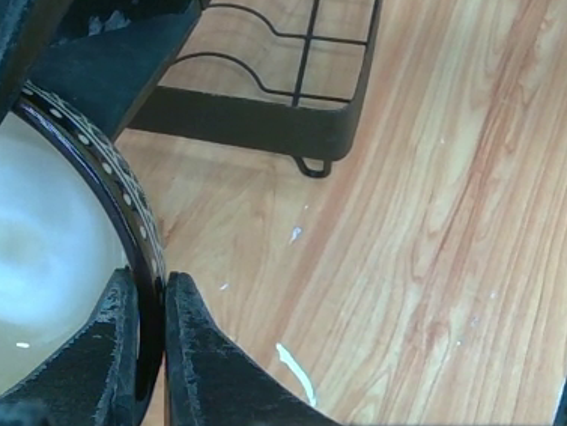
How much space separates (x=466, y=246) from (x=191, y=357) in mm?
270

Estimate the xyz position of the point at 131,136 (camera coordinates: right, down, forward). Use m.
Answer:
(-0.089, -0.045, 0.371)

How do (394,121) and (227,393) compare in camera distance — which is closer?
(227,393)

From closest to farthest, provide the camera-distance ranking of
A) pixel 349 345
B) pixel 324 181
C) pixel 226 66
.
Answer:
pixel 349 345, pixel 324 181, pixel 226 66

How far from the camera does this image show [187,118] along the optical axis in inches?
12.45

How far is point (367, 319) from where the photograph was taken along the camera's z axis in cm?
33.2

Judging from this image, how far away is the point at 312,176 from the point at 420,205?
57 millimetres

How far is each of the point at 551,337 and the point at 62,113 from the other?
272 mm

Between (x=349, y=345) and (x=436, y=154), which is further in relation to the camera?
(x=436, y=154)

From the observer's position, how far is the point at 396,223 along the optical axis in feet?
1.14

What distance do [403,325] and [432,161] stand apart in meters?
0.09

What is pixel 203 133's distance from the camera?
1.073 ft

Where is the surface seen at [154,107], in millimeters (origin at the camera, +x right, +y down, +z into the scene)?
(-64, -51, 313)

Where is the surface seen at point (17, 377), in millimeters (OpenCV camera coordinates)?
(-67, 42, 155)

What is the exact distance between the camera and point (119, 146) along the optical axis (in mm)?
368

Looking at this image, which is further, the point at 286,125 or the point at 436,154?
the point at 436,154

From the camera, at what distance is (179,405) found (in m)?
0.08

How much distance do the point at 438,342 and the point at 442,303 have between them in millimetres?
19

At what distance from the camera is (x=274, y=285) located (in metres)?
0.34

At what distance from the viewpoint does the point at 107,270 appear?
14.5 cm

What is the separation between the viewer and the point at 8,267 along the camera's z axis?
0.15m

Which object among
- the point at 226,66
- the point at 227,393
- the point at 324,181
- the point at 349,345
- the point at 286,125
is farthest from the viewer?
the point at 226,66

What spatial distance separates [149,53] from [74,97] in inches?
0.99
